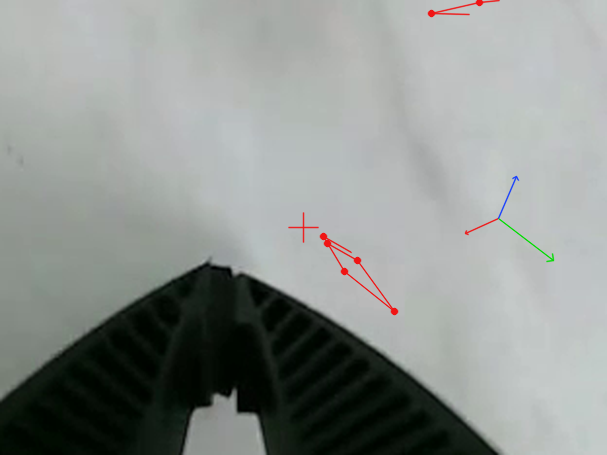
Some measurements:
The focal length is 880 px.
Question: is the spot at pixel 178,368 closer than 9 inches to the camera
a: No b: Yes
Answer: b: Yes

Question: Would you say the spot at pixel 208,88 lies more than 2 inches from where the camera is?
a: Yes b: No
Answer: a: Yes

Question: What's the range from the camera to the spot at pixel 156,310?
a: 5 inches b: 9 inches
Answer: a: 5 inches

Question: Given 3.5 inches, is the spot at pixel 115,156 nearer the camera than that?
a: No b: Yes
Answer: a: No

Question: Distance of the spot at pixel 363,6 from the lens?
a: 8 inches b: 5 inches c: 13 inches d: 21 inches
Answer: b: 5 inches

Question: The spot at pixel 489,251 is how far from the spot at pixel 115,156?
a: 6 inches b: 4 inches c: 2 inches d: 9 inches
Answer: c: 2 inches

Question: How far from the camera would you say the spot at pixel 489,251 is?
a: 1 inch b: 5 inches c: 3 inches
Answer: b: 5 inches

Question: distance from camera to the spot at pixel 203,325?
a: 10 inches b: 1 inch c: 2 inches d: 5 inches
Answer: d: 5 inches

